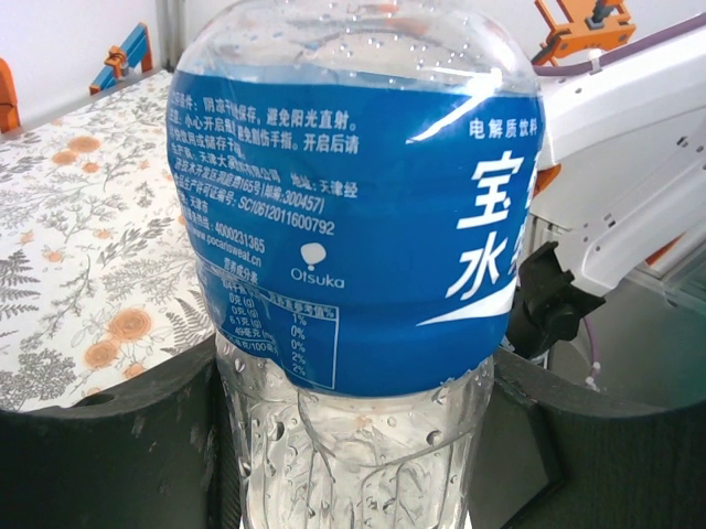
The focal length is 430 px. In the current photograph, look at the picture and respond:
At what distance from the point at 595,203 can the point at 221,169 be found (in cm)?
80.8

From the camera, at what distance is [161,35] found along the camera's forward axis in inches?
32.41

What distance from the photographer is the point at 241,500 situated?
0.325ft

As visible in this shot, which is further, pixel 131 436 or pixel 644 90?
pixel 644 90

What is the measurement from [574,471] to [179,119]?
0.077 metres

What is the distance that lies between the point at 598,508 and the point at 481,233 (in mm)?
40

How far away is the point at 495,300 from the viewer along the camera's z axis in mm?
73

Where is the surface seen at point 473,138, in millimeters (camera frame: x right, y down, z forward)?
(17, -17, 58)

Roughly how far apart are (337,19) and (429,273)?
0.133 ft

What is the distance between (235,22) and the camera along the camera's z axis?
0.066 meters

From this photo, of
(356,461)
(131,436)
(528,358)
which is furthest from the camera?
(528,358)

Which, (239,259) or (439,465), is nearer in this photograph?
(239,259)

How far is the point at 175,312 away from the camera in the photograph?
0.481 meters

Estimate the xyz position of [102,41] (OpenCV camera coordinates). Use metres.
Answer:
(-0.415, -0.377, 0.718)

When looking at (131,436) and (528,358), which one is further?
(528,358)

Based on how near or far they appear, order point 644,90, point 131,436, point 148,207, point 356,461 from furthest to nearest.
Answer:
point 148,207
point 644,90
point 356,461
point 131,436

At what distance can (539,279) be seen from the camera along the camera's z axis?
1.580 ft

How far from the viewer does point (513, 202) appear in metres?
0.066

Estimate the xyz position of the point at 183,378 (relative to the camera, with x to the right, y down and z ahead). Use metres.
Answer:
(-0.032, 0.022, 0.083)

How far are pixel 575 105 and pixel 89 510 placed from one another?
352 mm

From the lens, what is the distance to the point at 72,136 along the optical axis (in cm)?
63.0

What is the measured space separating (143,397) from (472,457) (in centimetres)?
6.8

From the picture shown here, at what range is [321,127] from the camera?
55 mm
